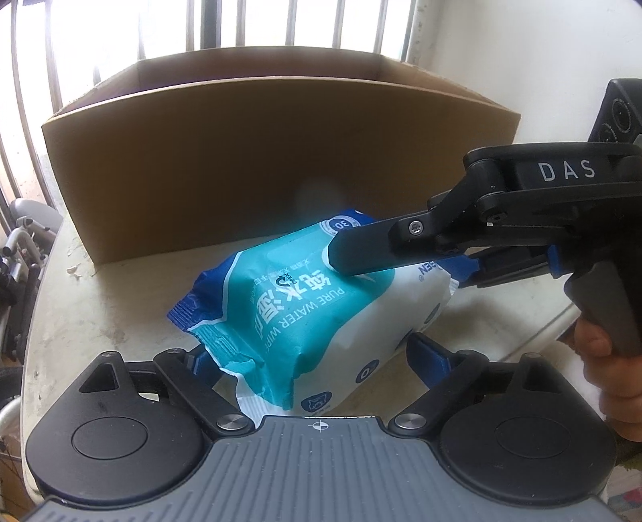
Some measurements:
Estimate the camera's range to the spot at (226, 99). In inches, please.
Roughly 5.3 in
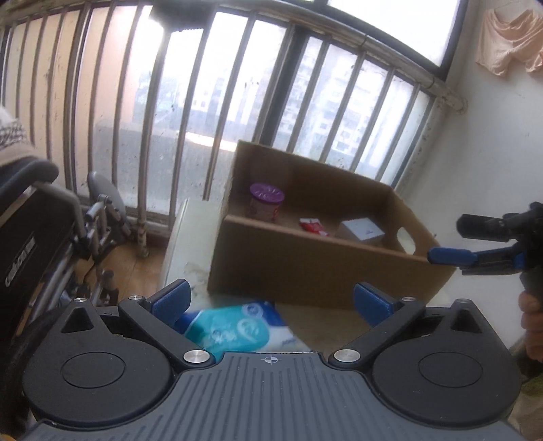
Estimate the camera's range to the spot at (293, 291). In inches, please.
Roughly 11.5 in
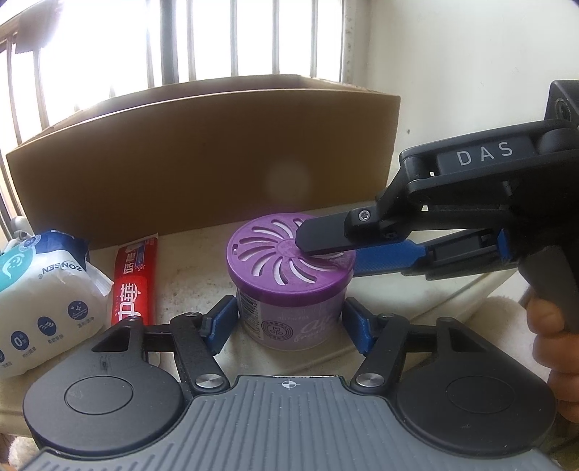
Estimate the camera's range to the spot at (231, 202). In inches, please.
Roughly 10.0 in
